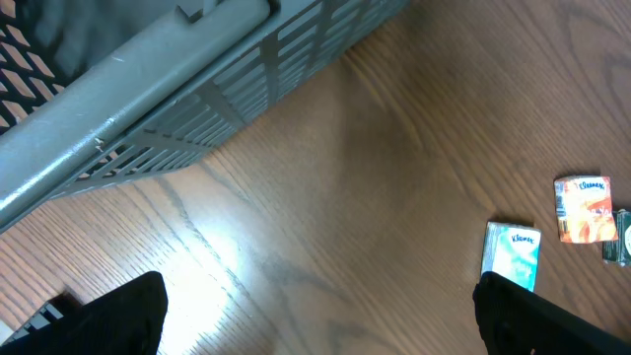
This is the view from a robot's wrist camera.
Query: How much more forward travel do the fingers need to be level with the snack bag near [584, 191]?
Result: 24.2cm
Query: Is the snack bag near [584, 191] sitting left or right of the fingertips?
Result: right
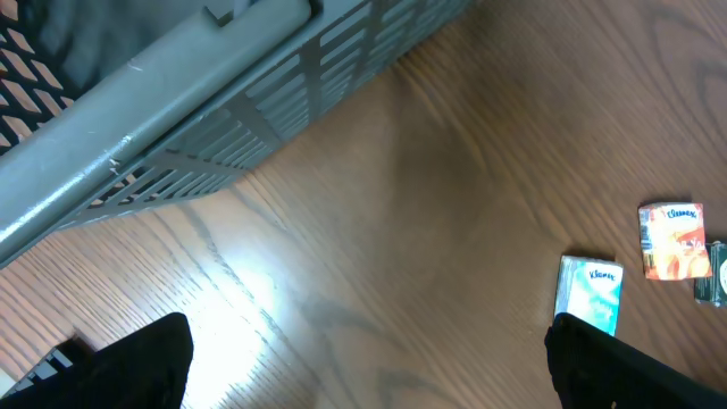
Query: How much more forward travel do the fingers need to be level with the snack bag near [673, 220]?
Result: 24.2cm
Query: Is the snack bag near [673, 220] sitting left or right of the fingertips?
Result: right
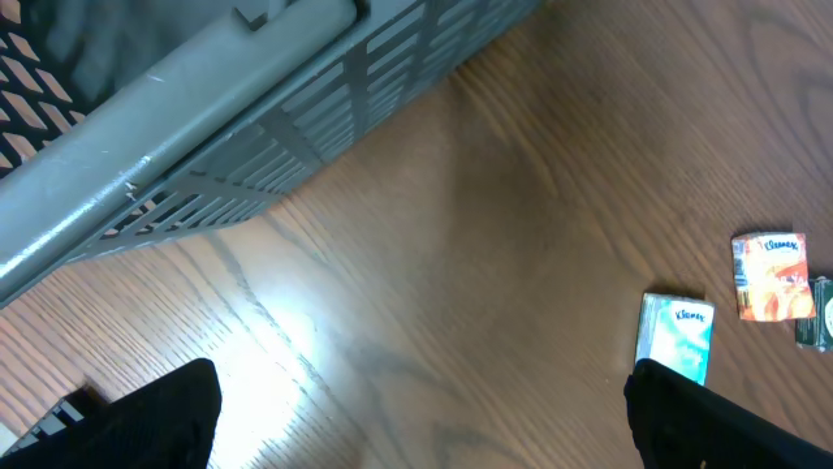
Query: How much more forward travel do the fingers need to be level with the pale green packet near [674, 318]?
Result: 20.9cm
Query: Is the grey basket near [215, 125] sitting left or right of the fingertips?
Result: left
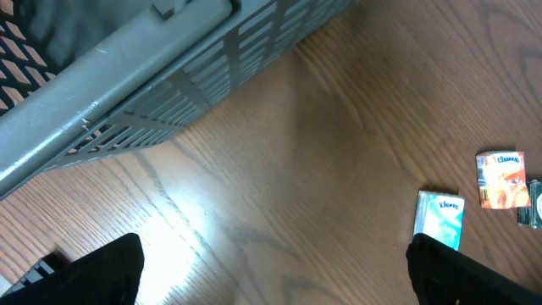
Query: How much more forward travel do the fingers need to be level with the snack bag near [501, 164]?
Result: 24.2cm
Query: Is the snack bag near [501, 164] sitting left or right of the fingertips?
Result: right
